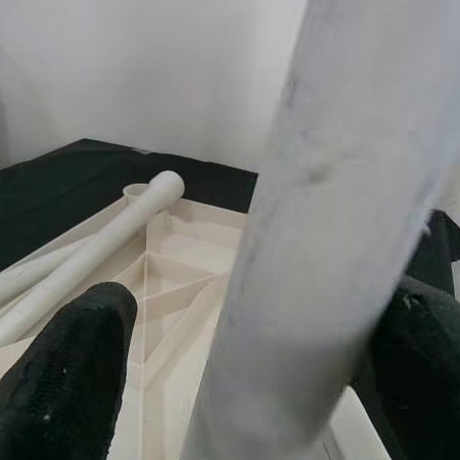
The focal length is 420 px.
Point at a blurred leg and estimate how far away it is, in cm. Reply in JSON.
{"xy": [333, 257], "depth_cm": 6.9}
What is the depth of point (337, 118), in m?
0.062
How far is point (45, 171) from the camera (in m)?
0.763
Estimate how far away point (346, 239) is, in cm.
6.8
